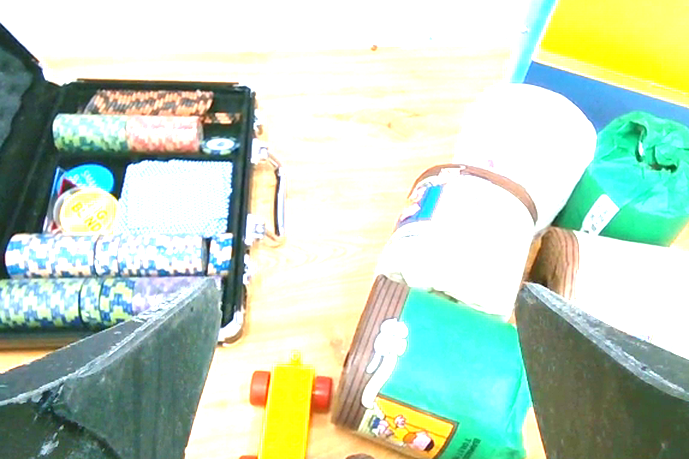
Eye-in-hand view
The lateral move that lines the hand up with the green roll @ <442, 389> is 2 inches to the right.
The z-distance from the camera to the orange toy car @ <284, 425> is 15 inches.
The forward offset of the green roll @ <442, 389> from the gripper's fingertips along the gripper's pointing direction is 2 inches.
